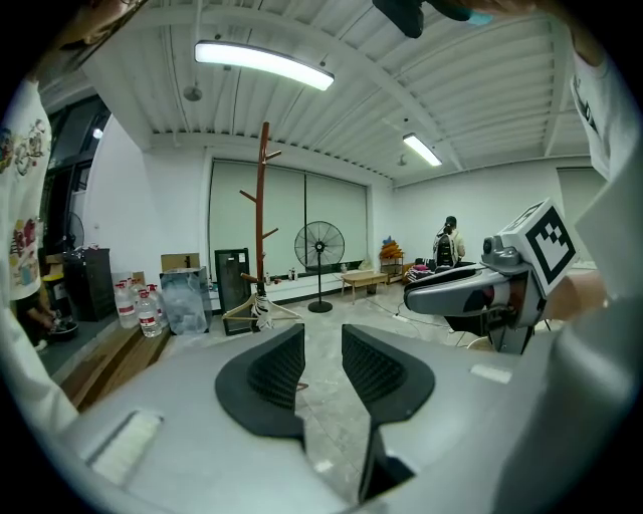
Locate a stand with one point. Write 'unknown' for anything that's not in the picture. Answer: (260, 216)
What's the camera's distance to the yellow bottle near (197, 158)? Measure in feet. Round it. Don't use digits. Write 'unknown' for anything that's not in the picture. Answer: unknown
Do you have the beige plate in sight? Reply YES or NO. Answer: NO
